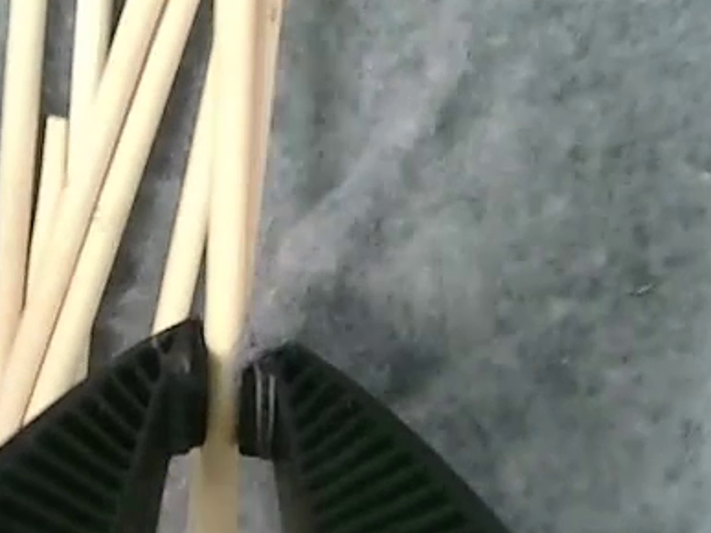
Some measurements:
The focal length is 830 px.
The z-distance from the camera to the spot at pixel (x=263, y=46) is 136 millimeters.
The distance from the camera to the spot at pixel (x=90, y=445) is 102 millimeters.
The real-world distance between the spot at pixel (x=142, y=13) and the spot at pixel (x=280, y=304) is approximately 59 millimeters.
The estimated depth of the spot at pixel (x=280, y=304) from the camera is 157 millimeters.
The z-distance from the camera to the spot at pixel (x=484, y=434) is 176 millimeters.
